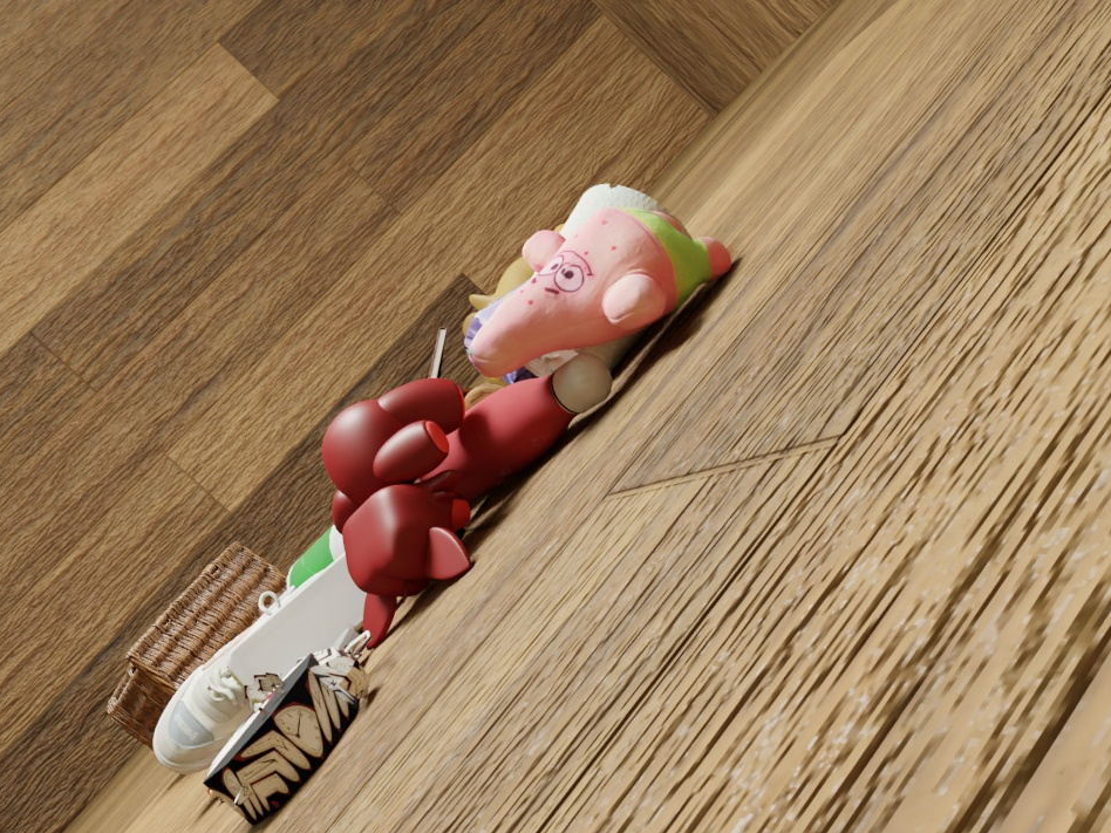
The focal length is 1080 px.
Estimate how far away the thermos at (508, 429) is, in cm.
94.8
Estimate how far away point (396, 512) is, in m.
0.855
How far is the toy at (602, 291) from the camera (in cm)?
89.0
